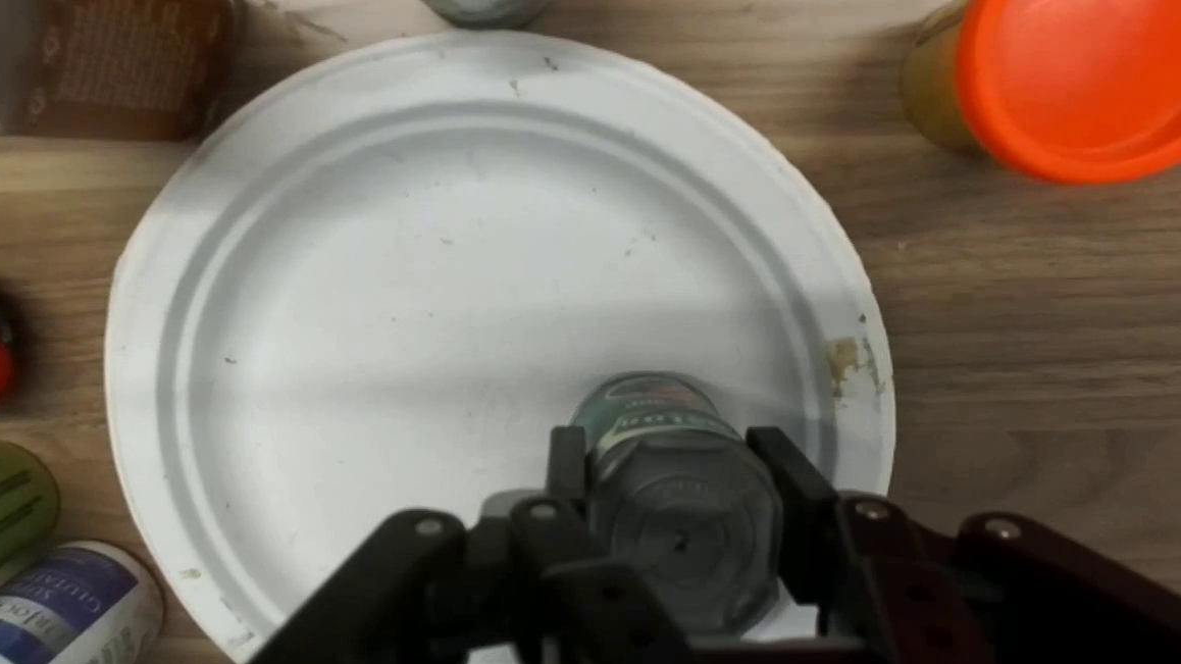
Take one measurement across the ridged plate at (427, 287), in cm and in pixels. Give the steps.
True size ≈ 20.5 cm
Edges: (107, 407), (834, 215)
Size in the image = √((834 − 107)² + (407 − 215)²) = 752 px
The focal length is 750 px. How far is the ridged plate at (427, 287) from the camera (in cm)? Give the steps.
Depth = focal length × true size / size in the image = 750 × 20.5 / 752 = 20.4 cm
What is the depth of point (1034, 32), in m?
0.136
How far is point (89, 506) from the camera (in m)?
0.251
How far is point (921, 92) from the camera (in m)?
0.172
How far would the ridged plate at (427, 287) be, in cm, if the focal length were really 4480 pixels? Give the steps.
Depth = focal length × true size / size in the image = 4480 × 20.5 / 752 = 122.1 cm
